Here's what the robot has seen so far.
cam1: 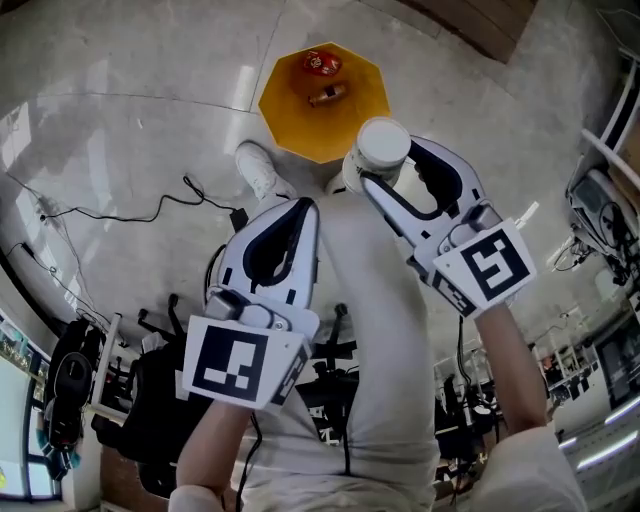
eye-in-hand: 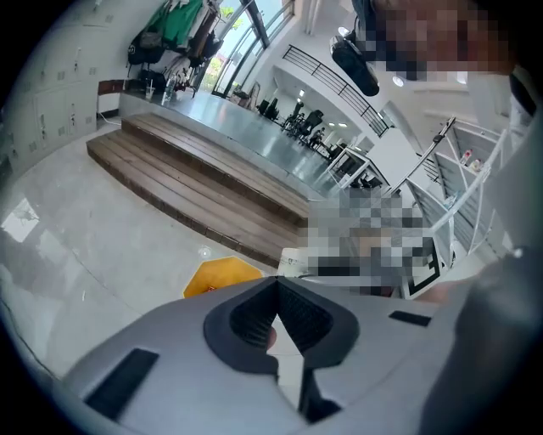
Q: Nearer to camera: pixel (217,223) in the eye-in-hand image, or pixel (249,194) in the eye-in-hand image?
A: Pixel (217,223) in the eye-in-hand image.
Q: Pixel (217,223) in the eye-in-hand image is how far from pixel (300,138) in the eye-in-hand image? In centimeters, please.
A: Roughly 440.0 centimeters.
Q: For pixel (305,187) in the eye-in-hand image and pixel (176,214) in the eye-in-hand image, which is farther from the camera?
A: Pixel (305,187) in the eye-in-hand image.
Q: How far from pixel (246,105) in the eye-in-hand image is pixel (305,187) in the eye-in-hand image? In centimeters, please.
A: Roughly 504.3 centimeters.
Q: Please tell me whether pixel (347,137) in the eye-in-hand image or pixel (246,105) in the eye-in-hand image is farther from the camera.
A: Pixel (347,137) in the eye-in-hand image.
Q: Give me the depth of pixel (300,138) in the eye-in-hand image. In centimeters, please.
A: Roughly 390.7 centimeters.
